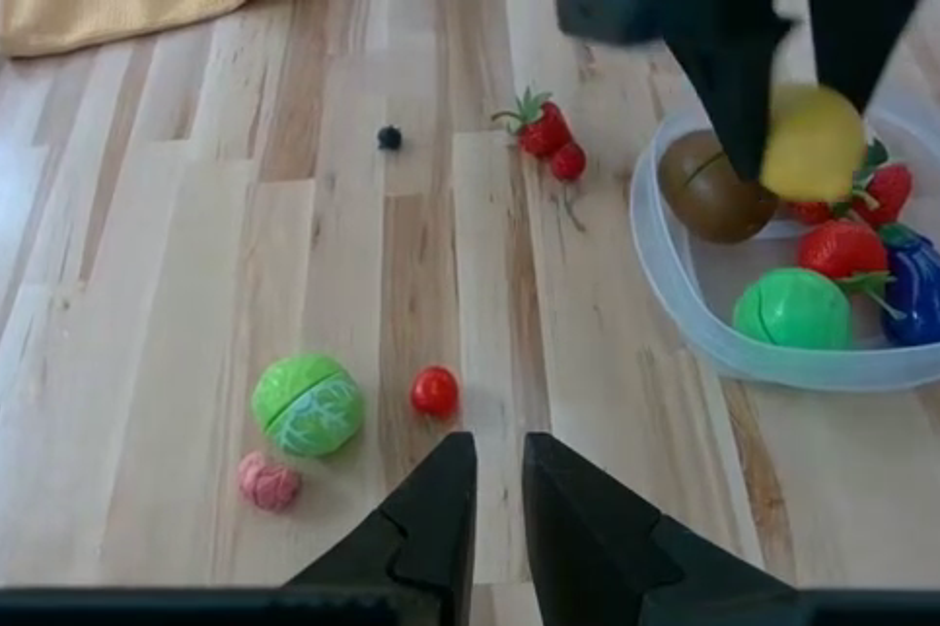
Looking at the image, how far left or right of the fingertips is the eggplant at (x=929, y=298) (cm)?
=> 21.2 cm right.
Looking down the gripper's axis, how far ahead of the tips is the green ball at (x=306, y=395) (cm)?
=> 16.0 cm.
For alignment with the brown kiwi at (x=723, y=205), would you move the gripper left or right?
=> Right.
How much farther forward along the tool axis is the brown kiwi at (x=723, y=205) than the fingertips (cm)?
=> 22.6 cm.
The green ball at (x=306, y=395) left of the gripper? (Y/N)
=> Y.
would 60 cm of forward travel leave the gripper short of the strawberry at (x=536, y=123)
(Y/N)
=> N.
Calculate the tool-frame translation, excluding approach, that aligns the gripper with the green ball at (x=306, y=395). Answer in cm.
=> 7.6 cm left and 5.7 cm down.
